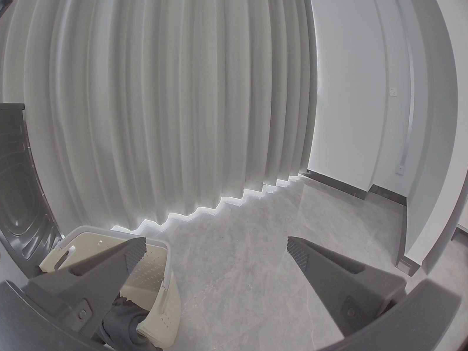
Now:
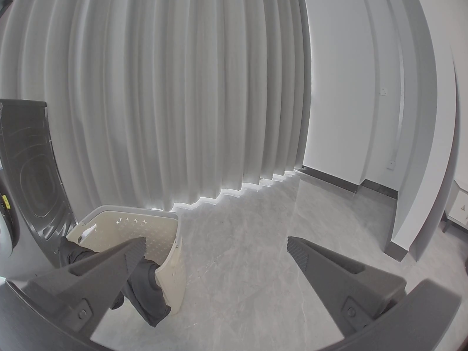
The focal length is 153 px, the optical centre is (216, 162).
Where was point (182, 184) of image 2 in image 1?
[177, 193]
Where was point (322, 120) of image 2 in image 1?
[329, 122]
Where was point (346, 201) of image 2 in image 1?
[355, 209]
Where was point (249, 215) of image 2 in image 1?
[252, 228]
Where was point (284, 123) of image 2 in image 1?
[289, 124]
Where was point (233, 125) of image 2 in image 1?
[234, 127]
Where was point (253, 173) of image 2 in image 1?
[256, 179]
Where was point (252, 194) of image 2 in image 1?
[255, 203]
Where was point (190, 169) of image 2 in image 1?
[185, 177]
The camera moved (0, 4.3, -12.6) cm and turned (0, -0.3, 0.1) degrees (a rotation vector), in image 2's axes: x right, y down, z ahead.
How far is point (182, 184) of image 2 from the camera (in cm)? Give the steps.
Same point in image 1: (177, 193)
Lens distortion: small
Corrected for the turn = (177, 193) rotated by (0, 0.3, -0.1) degrees = (178, 193)
Disparity in y = 193 − 184 = 9 px, too small to triangulate
Depth by eye ≈ 108.0 cm
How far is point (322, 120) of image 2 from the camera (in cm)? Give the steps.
Same point in image 1: (329, 122)
Lens distortion: too large to triangulate
Depth by eye ≈ 144.6 cm
